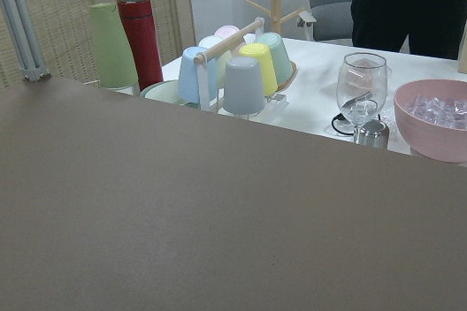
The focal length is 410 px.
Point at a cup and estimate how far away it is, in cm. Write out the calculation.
Position in the image: (258, 51)
Endpoints: (249, 43), (276, 87)
Span in the image = √((276 - 249)² + (87 - 43)²) = 52 px
Actual span ≈ 9.8 cm
Depth = focal length × actual span / span in the image = 410 × 9.8 / 52 = 77.3 cm
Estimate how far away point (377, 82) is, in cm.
59.4
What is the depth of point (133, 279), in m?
0.382
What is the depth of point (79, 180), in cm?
51.0
